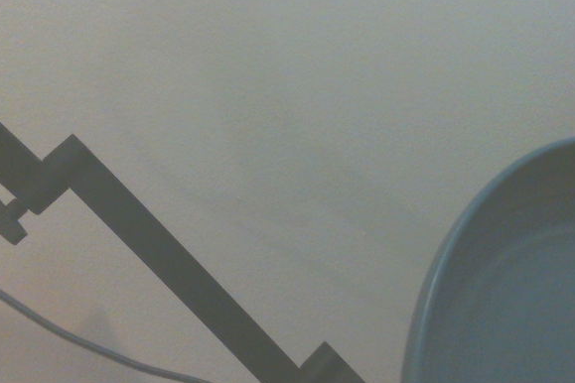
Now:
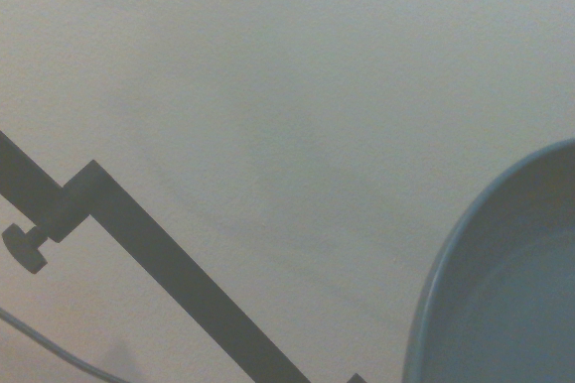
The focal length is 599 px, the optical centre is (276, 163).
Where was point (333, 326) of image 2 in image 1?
[305, 297]
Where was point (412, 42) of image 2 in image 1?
[388, 22]
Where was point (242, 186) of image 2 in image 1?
[219, 160]
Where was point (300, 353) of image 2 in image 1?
[273, 322]
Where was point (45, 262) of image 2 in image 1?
[25, 233]
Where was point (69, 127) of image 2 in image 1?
[47, 100]
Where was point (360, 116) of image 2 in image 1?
[336, 95]
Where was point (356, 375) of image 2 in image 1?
[324, 343]
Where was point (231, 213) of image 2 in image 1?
[208, 187]
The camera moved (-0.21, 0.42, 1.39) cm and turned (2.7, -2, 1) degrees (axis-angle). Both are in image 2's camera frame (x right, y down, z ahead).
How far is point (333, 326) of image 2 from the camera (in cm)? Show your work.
Match in image 1: (305, 297)
Lens distortion: small
Corrected for the turn = (305, 297) rotated by (-2.7, 2, -1) degrees = (329, 327)
Disparity in x = 329 - 333 = -4 px, too small to triangulate
Depth ~ 57.0 cm
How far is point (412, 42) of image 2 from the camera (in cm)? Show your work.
Match in image 1: (388, 22)
Lens distortion: small
Corrected for the turn = (388, 22) rotated by (-2.7, 2, -1) degrees = (406, 49)
Disparity in y = 49 - 42 = 7 px, too small to triangulate
Depth ~ 56.1 cm
